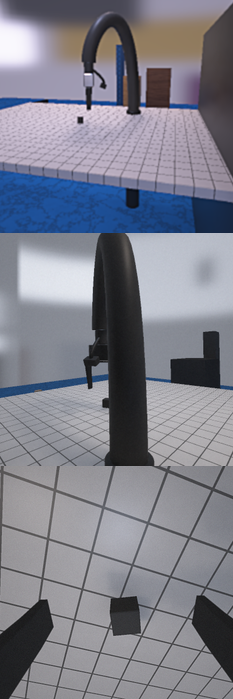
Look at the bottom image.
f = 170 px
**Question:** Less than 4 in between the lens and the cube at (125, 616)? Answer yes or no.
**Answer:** No.

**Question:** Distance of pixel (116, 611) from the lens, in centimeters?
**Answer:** Close to 17.2 cm.

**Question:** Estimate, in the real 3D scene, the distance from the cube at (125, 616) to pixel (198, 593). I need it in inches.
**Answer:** approx 3.7 in

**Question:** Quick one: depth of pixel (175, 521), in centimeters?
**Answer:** Maybe 16.1 cm.

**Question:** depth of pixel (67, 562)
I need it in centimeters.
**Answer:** Maybe 18.0 cm.

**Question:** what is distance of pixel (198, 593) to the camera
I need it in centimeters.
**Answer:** I'd say 19.4 cm.

